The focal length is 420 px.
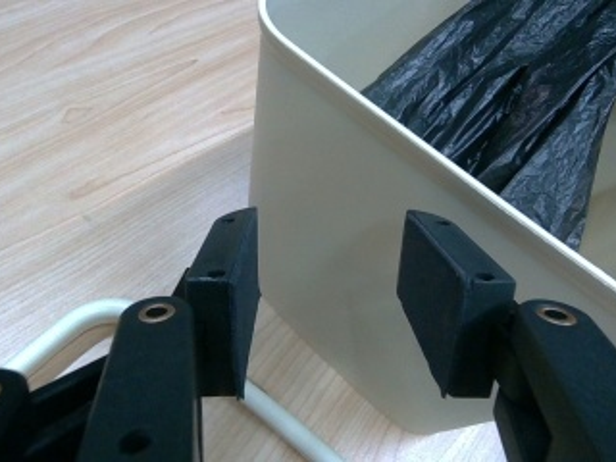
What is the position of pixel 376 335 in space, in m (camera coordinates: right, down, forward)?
(0.027, 0.042, 0.168)

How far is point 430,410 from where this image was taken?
0.581 feet

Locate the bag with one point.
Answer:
(539, 106)

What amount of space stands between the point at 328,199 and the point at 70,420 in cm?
8.8

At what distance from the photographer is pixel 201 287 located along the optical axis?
0.073m

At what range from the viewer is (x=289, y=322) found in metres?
0.214

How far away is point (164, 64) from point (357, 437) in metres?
0.284

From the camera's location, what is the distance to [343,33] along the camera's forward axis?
7.02 inches

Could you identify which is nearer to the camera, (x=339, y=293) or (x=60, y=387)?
(x=60, y=387)

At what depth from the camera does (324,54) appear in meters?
0.180

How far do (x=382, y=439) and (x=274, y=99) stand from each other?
16.2cm

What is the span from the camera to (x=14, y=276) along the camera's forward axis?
0.661 ft

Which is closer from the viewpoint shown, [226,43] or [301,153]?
[301,153]

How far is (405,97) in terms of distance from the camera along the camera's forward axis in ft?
0.604

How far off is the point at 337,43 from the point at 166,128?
5.69 inches

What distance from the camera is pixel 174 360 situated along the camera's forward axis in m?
0.058

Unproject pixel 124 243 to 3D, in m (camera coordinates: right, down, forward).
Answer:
(-0.100, 0.007, 0.224)

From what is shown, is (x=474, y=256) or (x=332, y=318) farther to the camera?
(x=332, y=318)
